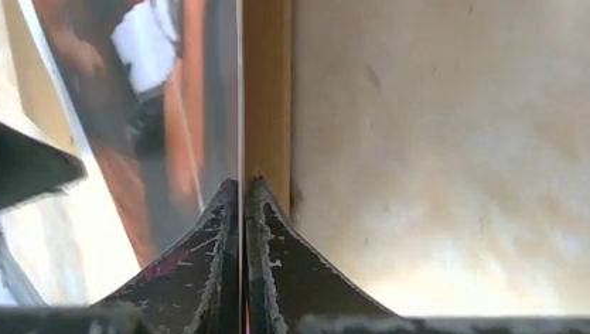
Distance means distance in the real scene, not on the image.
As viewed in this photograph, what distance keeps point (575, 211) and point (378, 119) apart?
0.06 metres

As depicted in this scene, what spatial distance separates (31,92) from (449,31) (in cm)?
35.0

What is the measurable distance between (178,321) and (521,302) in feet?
0.37

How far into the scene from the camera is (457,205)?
0.539 feet

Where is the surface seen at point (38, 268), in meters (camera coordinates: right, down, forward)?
(-0.261, 0.102, 0.619)

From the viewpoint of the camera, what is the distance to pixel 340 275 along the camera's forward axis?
91mm

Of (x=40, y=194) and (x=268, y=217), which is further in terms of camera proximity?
(x=40, y=194)

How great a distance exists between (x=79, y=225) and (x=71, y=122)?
0.367 feet

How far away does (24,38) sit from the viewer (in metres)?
0.39

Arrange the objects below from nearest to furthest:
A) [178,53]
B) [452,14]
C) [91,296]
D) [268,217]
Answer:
[268,217] → [452,14] → [178,53] → [91,296]

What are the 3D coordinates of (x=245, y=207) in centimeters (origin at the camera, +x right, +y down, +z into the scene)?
(-1.0, 0.8, 12.5)

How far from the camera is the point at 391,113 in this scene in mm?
170

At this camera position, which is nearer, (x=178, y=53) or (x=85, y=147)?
(x=178, y=53)

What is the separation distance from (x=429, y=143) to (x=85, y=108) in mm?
232

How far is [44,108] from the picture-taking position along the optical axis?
40.2 centimetres

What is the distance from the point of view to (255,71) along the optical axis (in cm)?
19.1

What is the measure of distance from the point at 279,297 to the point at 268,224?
3.2cm

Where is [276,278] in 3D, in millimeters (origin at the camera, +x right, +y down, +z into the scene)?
(-3, 15, 88)

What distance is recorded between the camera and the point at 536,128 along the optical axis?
138mm

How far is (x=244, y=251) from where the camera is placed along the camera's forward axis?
0.336 ft

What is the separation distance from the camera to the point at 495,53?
0.456 ft

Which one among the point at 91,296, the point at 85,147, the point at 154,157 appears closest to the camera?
the point at 154,157

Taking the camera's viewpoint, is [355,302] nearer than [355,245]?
Yes
